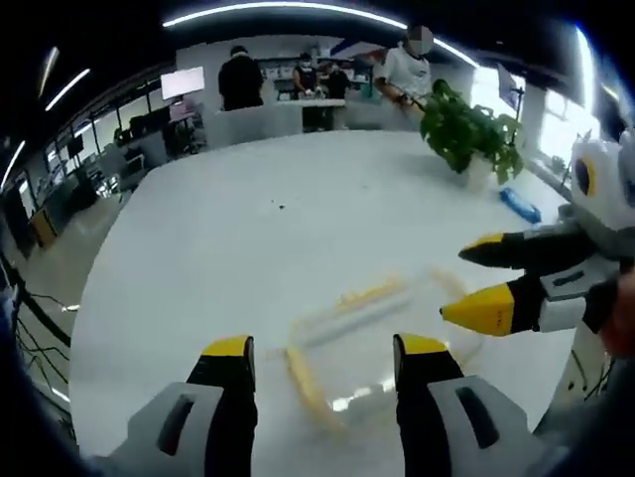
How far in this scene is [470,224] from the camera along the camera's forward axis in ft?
1.309

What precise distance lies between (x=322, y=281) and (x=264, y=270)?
8.7 centimetres

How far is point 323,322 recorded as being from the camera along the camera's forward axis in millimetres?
237

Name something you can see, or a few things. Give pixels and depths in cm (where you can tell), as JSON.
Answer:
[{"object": "white table", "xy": [248, 238], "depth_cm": 34.6}, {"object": "potted green plant", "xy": [466, 134], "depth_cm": 42.8}, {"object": "clear plastic food container", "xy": [372, 338]}]

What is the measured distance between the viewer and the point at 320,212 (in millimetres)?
408

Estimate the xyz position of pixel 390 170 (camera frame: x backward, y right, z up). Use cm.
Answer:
(-58.7, 20.0, 20.3)

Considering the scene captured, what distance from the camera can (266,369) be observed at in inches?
7.38

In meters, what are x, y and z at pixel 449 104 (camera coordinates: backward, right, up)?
(-0.436, 0.366, 0.386)

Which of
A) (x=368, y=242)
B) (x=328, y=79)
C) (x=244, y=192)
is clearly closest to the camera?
(x=368, y=242)

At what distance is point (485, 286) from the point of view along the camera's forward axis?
26.8cm

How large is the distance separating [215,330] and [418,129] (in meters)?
1.466

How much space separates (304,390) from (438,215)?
41.9cm

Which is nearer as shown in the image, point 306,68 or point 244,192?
point 244,192

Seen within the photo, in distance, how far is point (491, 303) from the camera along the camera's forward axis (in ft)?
0.280

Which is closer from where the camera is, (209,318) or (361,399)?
(361,399)

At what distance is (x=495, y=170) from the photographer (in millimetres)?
510

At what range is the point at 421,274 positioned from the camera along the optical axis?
0.293 meters

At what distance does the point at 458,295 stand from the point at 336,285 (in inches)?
7.39
